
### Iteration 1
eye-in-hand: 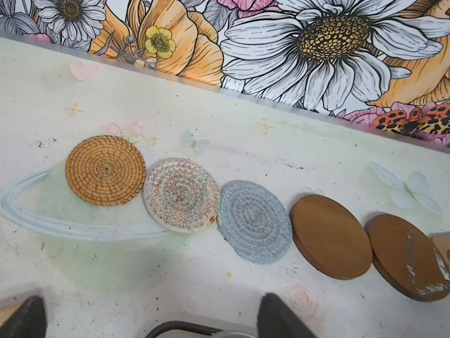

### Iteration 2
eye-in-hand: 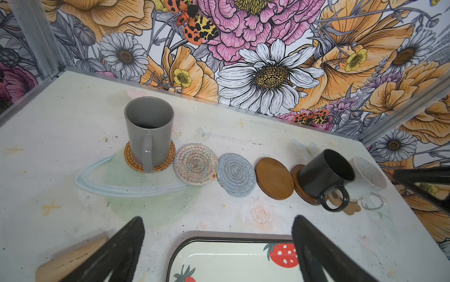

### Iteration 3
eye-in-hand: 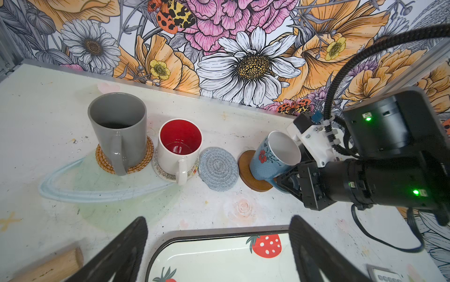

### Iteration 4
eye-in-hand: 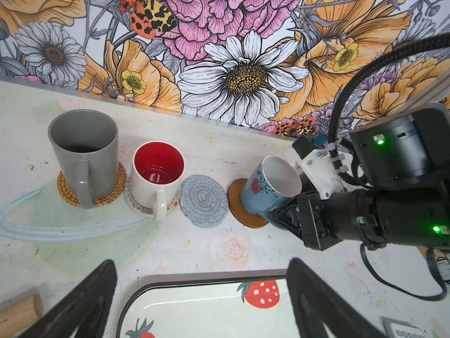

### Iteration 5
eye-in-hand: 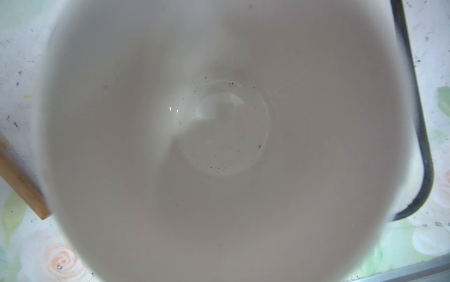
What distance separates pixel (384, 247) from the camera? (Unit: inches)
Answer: 7.1 inches
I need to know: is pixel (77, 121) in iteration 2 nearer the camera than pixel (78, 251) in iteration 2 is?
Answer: no
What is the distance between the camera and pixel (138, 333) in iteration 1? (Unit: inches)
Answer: 11.3 inches
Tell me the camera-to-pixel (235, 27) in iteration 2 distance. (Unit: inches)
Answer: 16.5 inches
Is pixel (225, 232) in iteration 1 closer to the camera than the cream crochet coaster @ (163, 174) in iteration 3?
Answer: no
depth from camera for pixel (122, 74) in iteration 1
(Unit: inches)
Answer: 19.0 inches
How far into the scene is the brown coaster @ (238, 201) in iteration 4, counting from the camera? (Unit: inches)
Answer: 16.2 inches
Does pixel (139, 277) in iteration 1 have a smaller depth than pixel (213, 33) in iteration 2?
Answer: yes
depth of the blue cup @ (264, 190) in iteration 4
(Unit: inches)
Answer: 13.1 inches
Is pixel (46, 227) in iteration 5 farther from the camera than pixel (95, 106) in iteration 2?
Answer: no
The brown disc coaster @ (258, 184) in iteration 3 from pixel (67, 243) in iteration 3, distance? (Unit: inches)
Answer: 14.1 inches
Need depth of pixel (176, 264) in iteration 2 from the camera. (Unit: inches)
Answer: 9.8 inches
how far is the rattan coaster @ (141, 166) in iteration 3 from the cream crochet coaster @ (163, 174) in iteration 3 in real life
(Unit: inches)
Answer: 1.9 inches
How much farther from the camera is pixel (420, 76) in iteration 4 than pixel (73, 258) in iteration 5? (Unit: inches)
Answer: 17.2 inches
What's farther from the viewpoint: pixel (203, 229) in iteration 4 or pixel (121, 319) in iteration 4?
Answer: pixel (203, 229) in iteration 4
